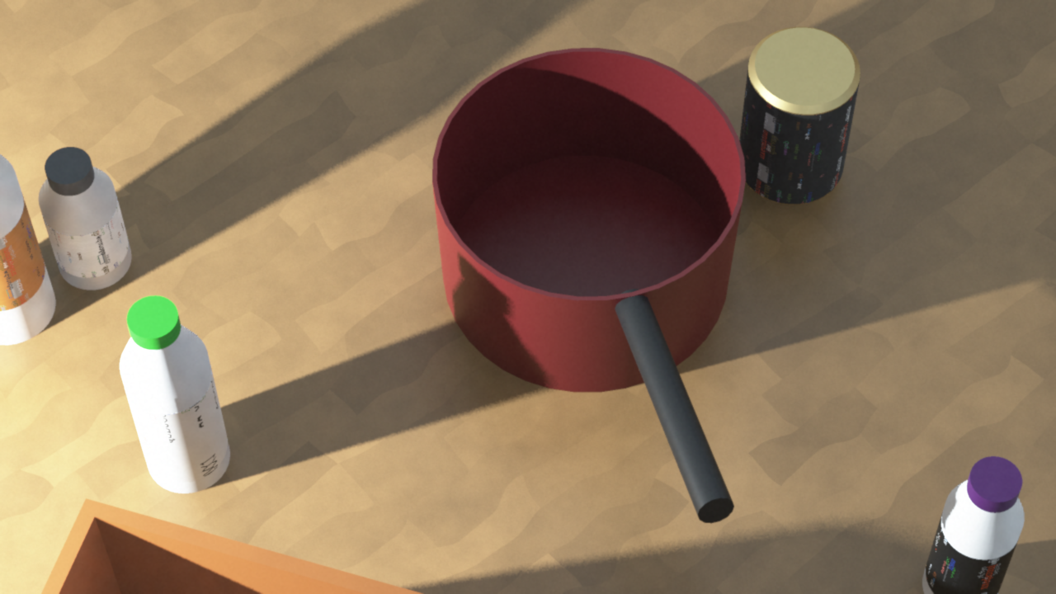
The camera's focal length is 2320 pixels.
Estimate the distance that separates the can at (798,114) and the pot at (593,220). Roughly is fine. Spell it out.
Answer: seventeen centimetres
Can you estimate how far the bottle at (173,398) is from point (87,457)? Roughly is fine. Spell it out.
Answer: fourteen centimetres
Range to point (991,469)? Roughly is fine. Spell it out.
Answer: one hundred thirty-four centimetres
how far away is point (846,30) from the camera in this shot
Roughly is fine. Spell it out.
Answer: one hundred sixty-nine centimetres
